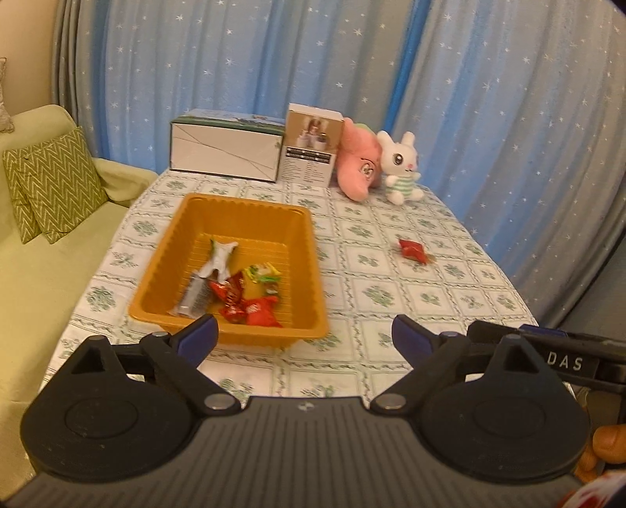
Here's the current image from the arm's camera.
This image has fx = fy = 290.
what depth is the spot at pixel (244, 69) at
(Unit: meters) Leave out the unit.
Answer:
0.843
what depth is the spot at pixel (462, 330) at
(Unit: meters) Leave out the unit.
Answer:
0.412
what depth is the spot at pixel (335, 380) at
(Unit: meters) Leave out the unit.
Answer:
0.316
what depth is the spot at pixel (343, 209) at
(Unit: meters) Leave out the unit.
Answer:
0.651
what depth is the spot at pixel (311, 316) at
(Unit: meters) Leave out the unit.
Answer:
0.323
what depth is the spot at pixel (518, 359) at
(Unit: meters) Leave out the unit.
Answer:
0.070
